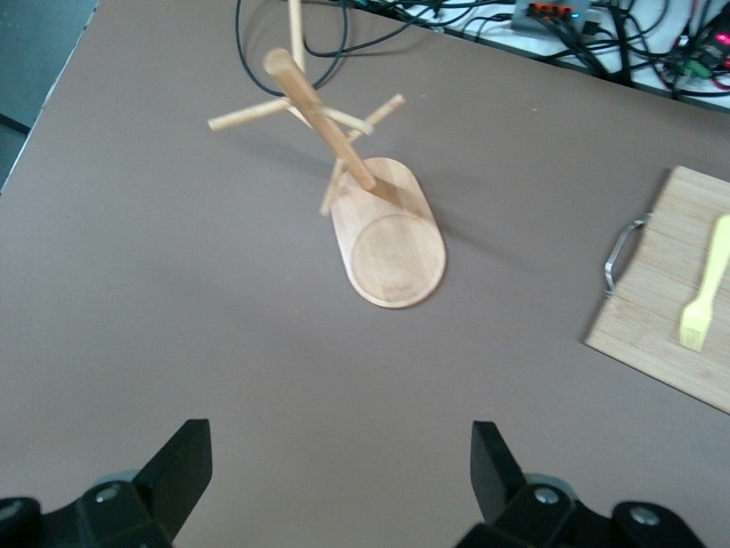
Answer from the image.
What depth does the camera see the surface at (528, 54) at?
A: 0.867m B: 1.229m C: 0.611m
-> C: 0.611m
Quick one: depth of the wooden mug rack seen at (383, 235)?
A: 1.077m B: 0.608m C: 0.343m D: 0.193m
-> B: 0.608m
How far away from the viewer does the surface at (651, 63) sit?
A: 0.560m B: 0.907m C: 1.470m
-> A: 0.560m
What's the camera depth reading for the surface at (461, 85)?
A: 1.312m B: 0.623m
-> B: 0.623m
Checking: how far is the surface at (610, 482) from my camera right now?
A: 0.344m B: 0.503m
-> B: 0.503m
